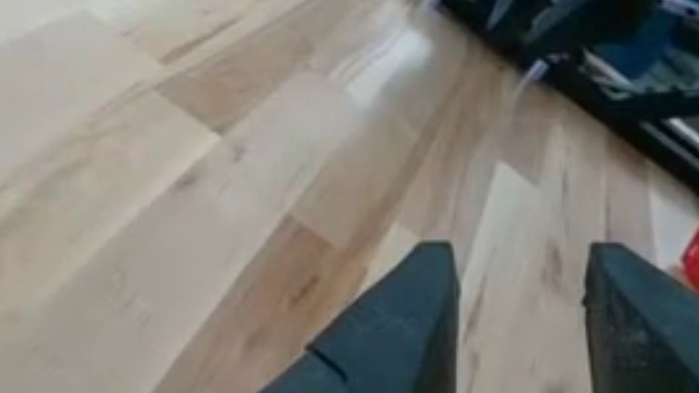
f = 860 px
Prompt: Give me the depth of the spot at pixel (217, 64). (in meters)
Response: 0.441m.

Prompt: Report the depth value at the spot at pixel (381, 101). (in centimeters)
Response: 51.7cm.

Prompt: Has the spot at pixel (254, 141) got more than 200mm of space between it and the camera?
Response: Yes.

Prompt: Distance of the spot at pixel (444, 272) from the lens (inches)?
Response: 3.7in.

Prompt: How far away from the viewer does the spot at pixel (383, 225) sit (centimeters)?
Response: 41.9cm.

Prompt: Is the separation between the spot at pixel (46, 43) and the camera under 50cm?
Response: Yes.

